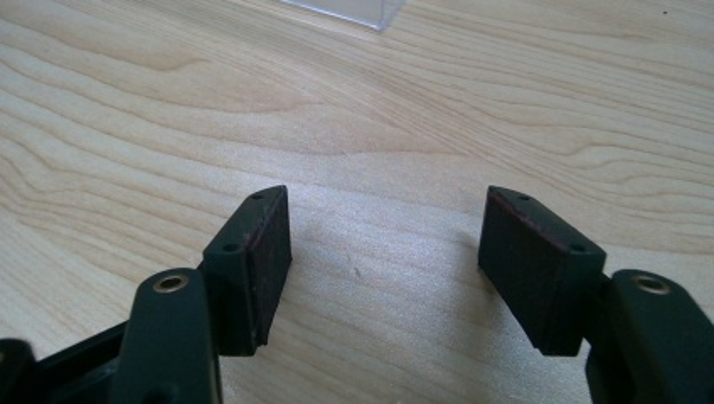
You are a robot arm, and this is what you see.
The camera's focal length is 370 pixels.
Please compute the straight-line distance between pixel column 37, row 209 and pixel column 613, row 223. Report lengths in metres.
That's roughly 0.188 m.
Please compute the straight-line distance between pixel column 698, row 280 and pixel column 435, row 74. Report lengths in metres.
That's roughly 0.110 m.
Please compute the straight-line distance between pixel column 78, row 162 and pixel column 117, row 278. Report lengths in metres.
That's roughly 0.049 m.
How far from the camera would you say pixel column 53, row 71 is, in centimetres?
The depth is 14.7 cm.
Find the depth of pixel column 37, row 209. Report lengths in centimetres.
The camera is 11.9 cm from pixel column 37, row 209.
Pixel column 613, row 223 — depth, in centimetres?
Pixel column 613, row 223 sits about 11.8 cm away.
